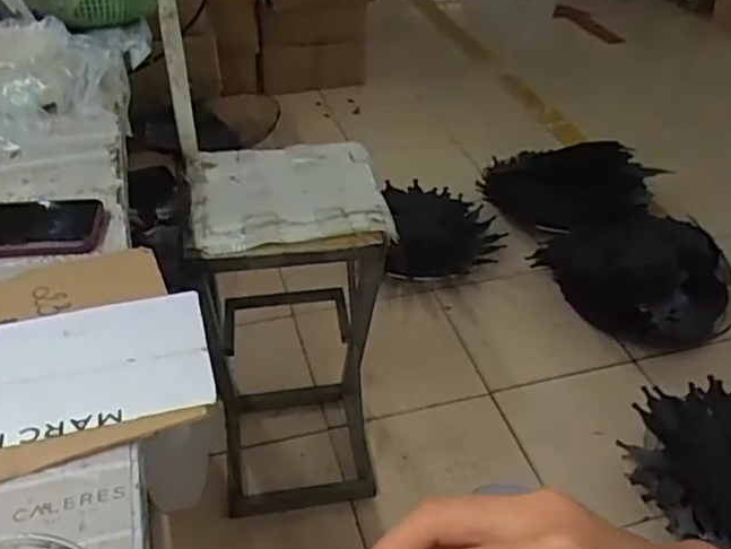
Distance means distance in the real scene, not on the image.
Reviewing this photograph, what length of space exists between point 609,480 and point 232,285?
0.846 meters

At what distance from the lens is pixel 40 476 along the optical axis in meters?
0.476

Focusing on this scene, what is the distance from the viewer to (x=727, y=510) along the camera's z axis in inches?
51.36

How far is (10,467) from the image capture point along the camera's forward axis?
0.478 m

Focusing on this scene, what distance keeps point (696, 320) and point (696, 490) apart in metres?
0.493

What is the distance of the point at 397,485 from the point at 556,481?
0.328m

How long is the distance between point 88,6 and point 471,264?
1193 mm

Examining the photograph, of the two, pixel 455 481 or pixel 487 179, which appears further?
pixel 487 179

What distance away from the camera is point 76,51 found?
88.0 centimetres

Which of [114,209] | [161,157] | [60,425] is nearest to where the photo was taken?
[60,425]

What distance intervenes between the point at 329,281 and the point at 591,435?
2.287ft

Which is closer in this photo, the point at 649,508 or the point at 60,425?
the point at 60,425

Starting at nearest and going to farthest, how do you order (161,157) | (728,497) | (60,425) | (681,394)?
1. (60,425)
2. (728,497)
3. (681,394)
4. (161,157)

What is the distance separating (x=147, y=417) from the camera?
0.504m

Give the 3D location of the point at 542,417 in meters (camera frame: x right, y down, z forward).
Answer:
(0.409, 0.329, 1.583)

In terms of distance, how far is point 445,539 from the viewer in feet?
0.941

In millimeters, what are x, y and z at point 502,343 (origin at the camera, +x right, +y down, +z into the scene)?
(355, 180, 1785)

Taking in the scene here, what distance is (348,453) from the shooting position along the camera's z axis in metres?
1.468

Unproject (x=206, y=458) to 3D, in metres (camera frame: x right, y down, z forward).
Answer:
(-0.327, 0.377, 1.414)

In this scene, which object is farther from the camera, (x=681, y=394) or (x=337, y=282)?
(x=681, y=394)

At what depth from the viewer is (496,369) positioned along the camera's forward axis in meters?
1.697

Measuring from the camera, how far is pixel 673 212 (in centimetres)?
214.5

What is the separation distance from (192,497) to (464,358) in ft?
2.391
